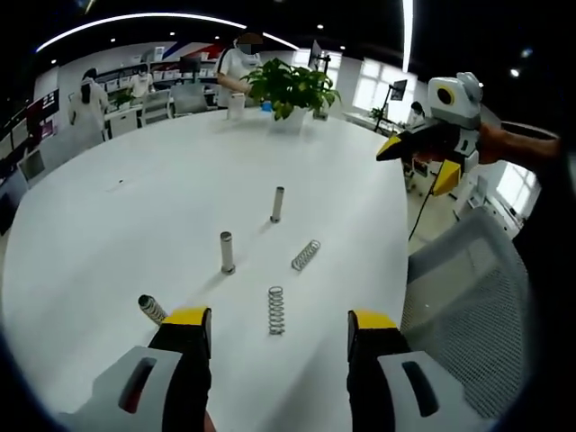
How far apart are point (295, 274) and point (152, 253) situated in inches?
7.47

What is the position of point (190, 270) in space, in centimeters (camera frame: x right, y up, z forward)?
(-11.0, -5.4, 20.3)

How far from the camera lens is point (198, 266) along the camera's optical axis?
20.9 cm

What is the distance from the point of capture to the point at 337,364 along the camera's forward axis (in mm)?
146

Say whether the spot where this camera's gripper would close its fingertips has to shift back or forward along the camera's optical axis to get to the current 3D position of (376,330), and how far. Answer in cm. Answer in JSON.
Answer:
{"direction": "back", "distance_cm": 3.6}

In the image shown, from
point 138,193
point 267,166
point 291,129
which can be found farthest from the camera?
point 291,129

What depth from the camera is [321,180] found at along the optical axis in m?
0.433

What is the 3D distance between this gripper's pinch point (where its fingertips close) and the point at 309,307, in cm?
8.8

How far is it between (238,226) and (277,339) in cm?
16.8

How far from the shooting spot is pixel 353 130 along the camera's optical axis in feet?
4.058

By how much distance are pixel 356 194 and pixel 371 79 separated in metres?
5.417

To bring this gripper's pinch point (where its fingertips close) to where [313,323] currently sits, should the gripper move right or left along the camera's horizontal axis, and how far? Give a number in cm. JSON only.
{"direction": "right", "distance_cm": 2.9}

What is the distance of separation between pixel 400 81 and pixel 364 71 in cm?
296.0

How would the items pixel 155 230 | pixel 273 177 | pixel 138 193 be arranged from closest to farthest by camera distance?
pixel 155 230 < pixel 138 193 < pixel 273 177

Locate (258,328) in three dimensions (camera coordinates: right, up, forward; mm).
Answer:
(-24, -103, 167)

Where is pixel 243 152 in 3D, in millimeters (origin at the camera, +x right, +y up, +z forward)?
(-111, 202, 498)

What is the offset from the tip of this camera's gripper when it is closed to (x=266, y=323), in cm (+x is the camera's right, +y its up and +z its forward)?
(-2.0, -4.1, 5.8)

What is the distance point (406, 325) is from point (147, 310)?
1.089 feet

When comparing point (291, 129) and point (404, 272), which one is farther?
point (291, 129)

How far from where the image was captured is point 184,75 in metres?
3.320

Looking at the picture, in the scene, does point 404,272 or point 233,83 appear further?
point 233,83

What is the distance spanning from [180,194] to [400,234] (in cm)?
42.8

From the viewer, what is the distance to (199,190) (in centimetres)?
32.9

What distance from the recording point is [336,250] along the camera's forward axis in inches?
10.53

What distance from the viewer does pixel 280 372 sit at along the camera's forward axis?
13.6 cm

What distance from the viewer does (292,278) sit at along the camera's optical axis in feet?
0.723

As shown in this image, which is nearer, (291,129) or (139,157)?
(139,157)
